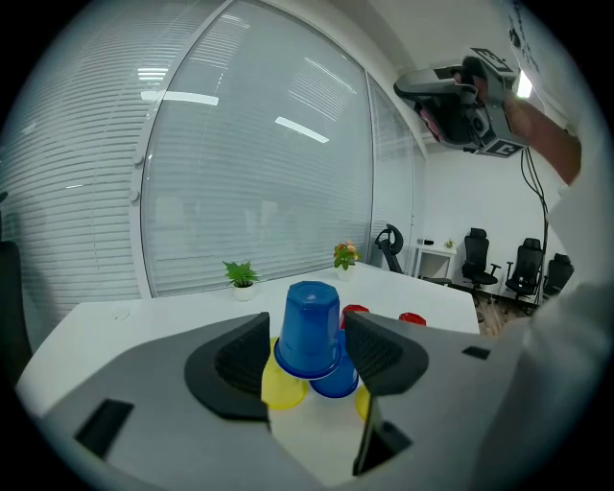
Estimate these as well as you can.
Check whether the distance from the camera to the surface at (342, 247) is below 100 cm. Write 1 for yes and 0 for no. 1
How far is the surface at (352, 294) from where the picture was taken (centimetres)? It's about 43.6 cm away.
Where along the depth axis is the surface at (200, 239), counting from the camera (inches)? I'd estimate 14.4 in.
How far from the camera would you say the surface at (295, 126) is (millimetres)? About 487 mm.
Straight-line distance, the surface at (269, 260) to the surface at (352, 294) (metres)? Best guess: 0.313 m.
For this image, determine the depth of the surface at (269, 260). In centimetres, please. Its depth is about 51.6 cm.
